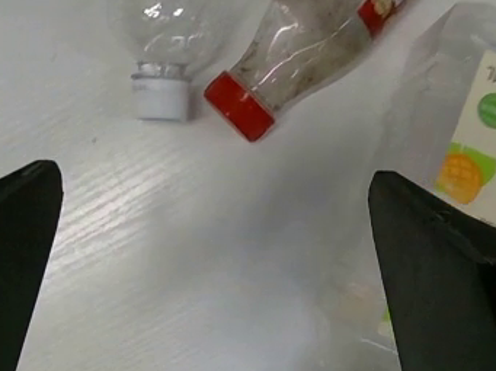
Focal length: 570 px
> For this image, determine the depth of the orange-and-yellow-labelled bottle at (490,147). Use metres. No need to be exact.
approximately 0.26 m
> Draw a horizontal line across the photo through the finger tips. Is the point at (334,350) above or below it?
below
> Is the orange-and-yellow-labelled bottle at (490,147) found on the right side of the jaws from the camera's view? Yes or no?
yes
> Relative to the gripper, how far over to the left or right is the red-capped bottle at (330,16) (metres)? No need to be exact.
right 0.05 m
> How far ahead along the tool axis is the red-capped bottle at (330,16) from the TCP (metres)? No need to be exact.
approximately 0.15 m
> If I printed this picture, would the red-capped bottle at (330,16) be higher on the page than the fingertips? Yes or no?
yes
